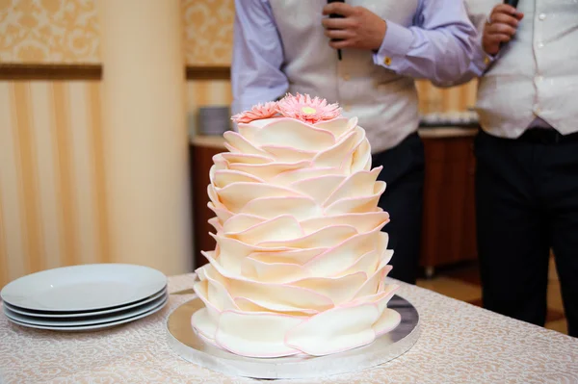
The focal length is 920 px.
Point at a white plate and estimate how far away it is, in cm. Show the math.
Location: (83, 314)
Endpoints: (8, 308), (166, 293)
Apparent size = √((166 - 8)² + (308 - 293)²) = 159 px
Real size ≈ 23.6 cm
Distance from the camera = focal length × real size / apparent size = 920 × 23.6 / 159 = 136.6 cm
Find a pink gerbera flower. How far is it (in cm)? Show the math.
Location: (307, 108)
Endpoints: (277, 104), (340, 113)
Apparent size = √((340 - 277)² + (113 - 104)²) = 64 px
Real size ≈ 8.8 cm
Distance from the camera = focal length × real size / apparent size = 920 × 8.8 / 64 = 126.5 cm
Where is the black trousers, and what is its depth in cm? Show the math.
Location: (403, 204)
Endpoints: (403, 140), (405, 281)
Apparent size = √((405 - 403)² + (281 - 140)²) = 141 px
Real size ≈ 31.8 cm
Distance from the camera = focal length × real size / apparent size = 920 × 31.8 / 141 = 207.5 cm
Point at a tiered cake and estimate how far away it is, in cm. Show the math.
Location: (296, 237)
Endpoints: (292, 354), (300, 94)
Apparent size = √((300 - 292)² + (354 - 94)²) = 260 px
Real size ≈ 34.9 cm
Distance from the camera = focal length × real size / apparent size = 920 × 34.9 / 260 = 123.5 cm
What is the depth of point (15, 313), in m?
1.39
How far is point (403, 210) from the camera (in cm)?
205.9
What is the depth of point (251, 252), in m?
1.22
